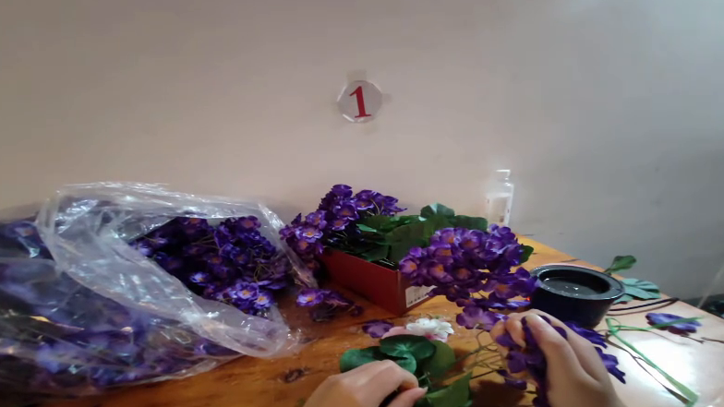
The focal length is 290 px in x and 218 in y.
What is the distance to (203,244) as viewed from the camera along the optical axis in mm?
563

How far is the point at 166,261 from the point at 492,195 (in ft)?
2.633

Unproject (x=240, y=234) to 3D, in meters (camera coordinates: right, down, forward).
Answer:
(-0.264, 0.090, 0.621)

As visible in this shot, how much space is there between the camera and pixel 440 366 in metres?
0.255

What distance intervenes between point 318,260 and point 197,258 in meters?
0.246

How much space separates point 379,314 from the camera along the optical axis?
454 mm

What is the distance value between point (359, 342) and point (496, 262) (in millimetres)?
245

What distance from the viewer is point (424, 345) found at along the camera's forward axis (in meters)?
0.288

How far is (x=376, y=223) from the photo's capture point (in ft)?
1.892

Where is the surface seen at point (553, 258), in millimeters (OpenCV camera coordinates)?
(417, 161, 622)

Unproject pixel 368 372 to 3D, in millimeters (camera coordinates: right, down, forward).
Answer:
(5, 180, 203)

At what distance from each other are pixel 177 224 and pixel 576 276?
0.722 meters

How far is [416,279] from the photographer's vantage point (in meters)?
0.372

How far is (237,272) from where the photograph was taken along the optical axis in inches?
21.95

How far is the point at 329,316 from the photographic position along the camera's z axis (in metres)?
0.457

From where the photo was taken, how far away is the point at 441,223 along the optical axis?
468 mm

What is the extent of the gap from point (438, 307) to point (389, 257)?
0.147m
